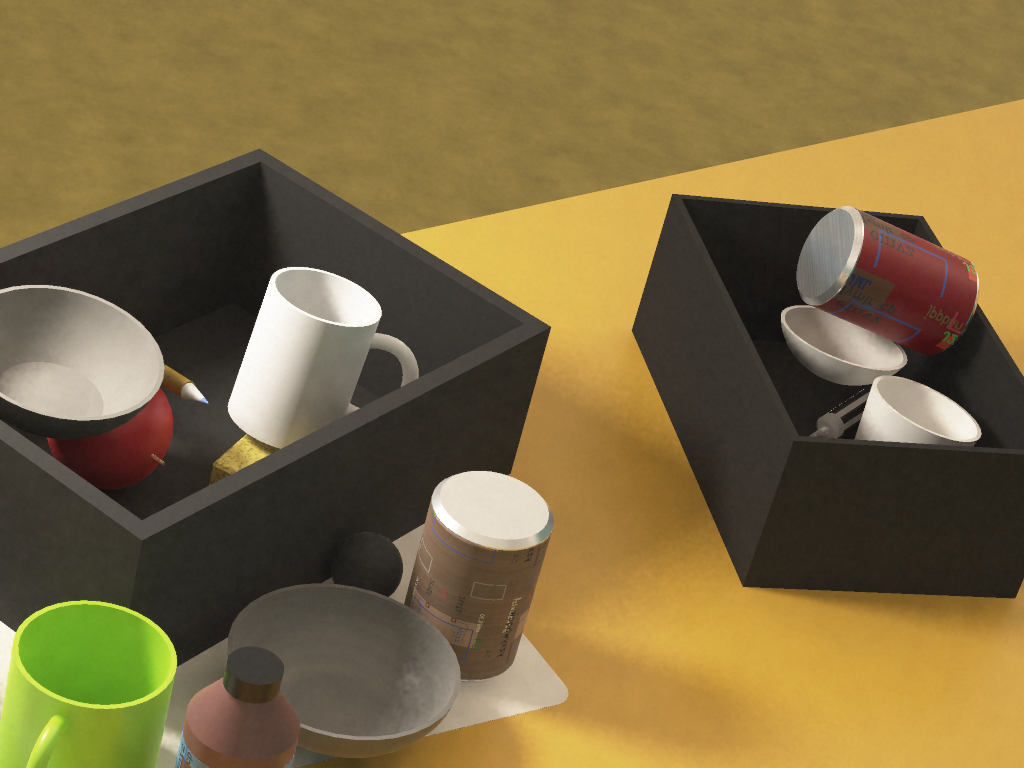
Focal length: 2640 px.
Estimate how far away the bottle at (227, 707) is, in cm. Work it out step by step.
Physical size ≈ 5.5 cm
Endpoints: (187, 707), (292, 707)
Size in pixels = 292 − 187 = 105 px
Distance from the camera = focal length × physical size ÷ size in pixels = 2640 × 5.5 ÷ 105 = 138.3 cm
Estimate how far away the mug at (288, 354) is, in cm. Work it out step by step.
Physical size ≈ 10.3 cm
Endpoints: (235, 382), (380, 307)
Size in pixels = √((380 − 235)² + (382 − 307)²) = 163 px
Distance from the camera = focal length × physical size ÷ size in pixels = 2640 × 10.3 ÷ 163 = 166.8 cm
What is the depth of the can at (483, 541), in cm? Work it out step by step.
Physical size ≈ 10.8 cm
Endpoints: (452, 648), (503, 474)
Size in pixels = √((503 − 452)² + (648 − 474)²) = 181 px
Distance from the camera = focal length × physical size ÷ size in pixels = 2640 × 10.8 ÷ 181 = 157.5 cm
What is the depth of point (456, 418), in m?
1.68
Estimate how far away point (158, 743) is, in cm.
144.0
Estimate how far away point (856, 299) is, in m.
1.81
